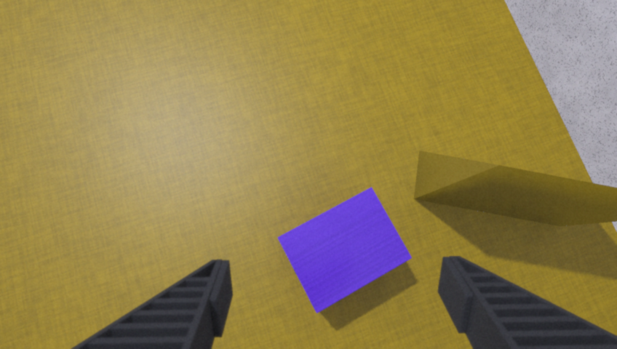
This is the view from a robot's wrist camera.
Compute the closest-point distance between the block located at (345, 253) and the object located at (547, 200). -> 0.046 m
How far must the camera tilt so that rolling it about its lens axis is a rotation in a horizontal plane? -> 12°
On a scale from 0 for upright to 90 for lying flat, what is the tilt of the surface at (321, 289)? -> 90°
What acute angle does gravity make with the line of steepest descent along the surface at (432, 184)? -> 0°
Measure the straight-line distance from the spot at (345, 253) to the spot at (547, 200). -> 0.148 m
